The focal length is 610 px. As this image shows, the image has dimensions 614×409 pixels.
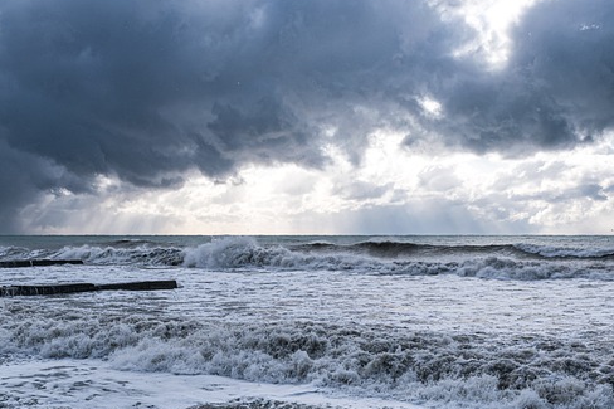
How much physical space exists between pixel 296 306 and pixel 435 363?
701cm

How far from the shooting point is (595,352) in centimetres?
976

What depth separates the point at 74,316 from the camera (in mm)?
13721

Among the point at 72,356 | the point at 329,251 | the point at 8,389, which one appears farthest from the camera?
the point at 329,251

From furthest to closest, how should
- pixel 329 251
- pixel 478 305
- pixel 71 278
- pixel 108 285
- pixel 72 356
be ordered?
pixel 329 251 → pixel 71 278 → pixel 108 285 → pixel 478 305 → pixel 72 356

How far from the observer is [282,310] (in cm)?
1516

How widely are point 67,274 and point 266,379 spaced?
21.3 metres

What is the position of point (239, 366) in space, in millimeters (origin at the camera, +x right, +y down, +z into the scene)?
(-1119, 2703, 9948)

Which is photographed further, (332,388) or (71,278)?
(71,278)

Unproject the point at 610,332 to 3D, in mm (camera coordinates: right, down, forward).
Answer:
(5720, 2434, 11715)

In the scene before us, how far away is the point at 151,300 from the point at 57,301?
9.21 ft

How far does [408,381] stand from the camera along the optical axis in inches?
357

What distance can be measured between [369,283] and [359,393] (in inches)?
579

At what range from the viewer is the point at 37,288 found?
769 inches

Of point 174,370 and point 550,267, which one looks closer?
point 174,370

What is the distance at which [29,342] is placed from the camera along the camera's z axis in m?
11.7

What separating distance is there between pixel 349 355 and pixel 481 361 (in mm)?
2047

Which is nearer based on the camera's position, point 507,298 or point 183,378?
point 183,378

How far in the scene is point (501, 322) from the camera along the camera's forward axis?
43.7 ft

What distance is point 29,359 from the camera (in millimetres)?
10828

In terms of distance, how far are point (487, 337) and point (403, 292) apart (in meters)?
8.94

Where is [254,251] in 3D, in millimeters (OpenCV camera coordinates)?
(-2934, 2627, 33837)

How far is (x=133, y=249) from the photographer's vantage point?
42905 millimetres
